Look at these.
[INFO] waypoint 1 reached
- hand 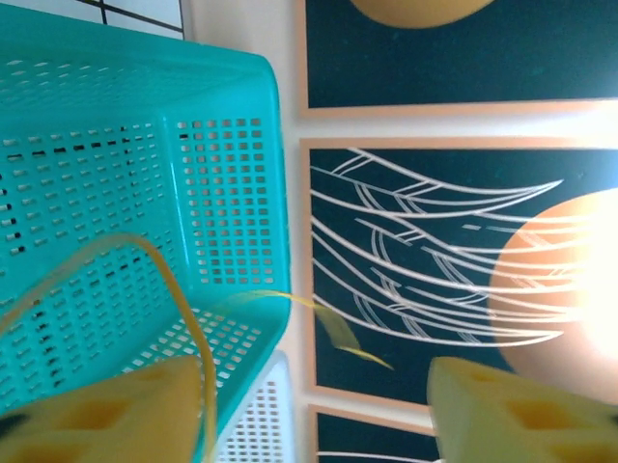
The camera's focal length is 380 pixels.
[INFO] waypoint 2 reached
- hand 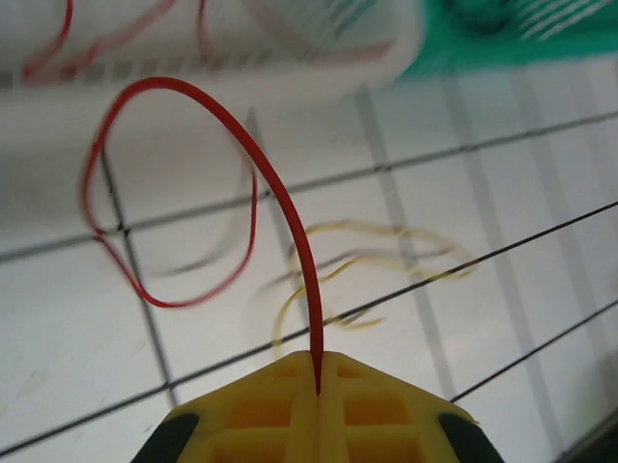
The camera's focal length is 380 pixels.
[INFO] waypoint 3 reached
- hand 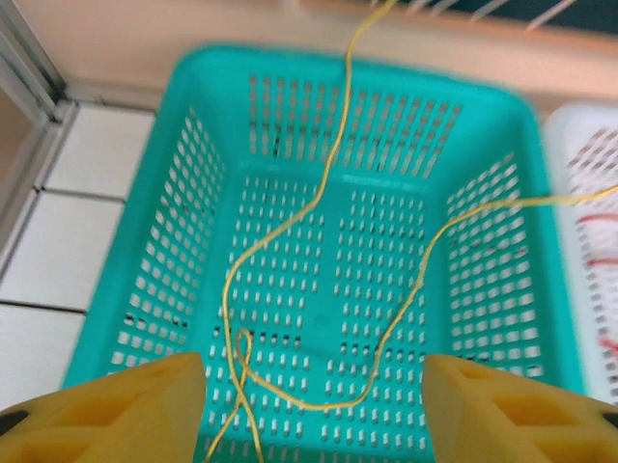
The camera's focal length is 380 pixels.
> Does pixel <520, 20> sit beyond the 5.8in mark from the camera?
Yes
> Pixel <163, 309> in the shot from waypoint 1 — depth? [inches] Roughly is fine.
Depth: 14in.
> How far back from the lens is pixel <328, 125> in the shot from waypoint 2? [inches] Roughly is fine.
12in.
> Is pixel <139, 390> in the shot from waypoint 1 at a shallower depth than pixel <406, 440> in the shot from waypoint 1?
Yes
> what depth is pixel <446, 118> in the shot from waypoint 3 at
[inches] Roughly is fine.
12in or so.
